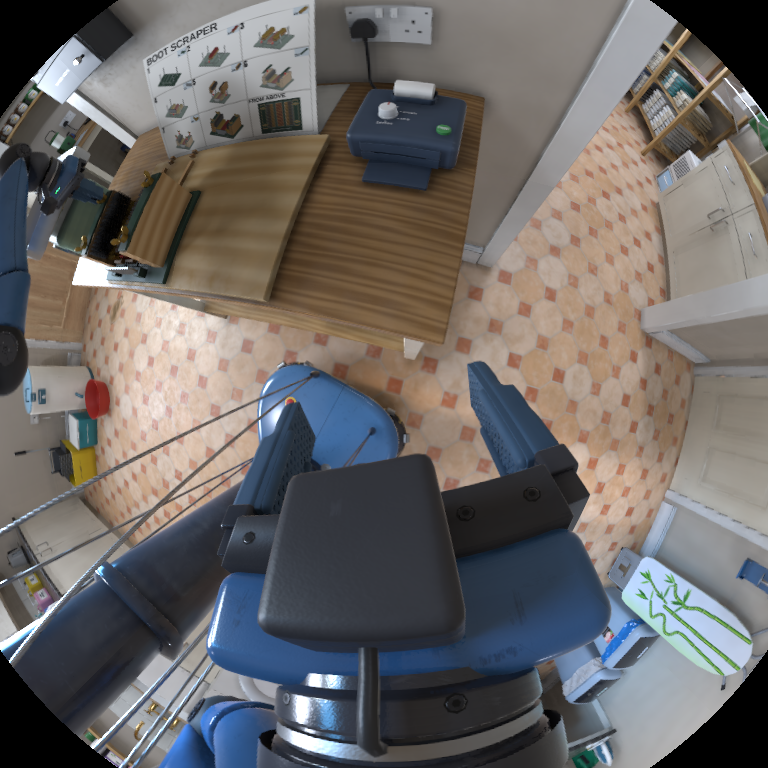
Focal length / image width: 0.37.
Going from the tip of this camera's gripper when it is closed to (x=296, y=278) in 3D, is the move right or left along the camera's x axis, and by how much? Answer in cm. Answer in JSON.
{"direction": "left", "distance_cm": 12.7}

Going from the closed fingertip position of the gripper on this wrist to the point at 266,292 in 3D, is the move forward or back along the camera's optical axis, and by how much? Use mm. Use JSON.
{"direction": "forward", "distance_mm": 201}

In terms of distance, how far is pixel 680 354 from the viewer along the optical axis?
3.529 ft

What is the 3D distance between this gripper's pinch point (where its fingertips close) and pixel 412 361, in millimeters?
1071

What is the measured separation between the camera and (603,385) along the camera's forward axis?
114.2 cm

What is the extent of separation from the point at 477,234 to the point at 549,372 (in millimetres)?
706

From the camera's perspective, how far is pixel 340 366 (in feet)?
4.07

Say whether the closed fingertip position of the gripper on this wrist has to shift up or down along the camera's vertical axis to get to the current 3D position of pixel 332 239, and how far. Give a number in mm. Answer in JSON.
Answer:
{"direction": "up", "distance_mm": 219}

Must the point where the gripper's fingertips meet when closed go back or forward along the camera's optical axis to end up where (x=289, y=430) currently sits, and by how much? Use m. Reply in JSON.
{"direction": "back", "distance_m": 0.026}

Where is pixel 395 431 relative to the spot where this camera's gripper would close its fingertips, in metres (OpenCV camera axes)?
(0.039, 0.155, 0.818)

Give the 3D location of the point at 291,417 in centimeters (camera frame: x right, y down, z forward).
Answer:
(-4.8, 1.7, 14.1)

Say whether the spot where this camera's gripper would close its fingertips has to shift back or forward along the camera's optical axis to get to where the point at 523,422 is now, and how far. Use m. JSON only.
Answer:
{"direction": "back", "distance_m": 0.062}

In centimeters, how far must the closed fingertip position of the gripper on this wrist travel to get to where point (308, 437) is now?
4.9

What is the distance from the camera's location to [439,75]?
30.4cm

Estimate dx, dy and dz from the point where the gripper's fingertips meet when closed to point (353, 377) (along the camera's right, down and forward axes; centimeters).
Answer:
(-13.6, -4.0, 108.1)

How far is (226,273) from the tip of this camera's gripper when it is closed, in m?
0.36

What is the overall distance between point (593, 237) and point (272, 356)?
1839 millimetres

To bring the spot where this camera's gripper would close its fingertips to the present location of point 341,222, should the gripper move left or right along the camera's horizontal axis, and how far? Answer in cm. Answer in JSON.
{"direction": "left", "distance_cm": 6.4}

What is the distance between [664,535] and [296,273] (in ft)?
7.69

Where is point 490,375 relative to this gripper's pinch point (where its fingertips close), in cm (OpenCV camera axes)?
(5.0, -1.5, -2.8)
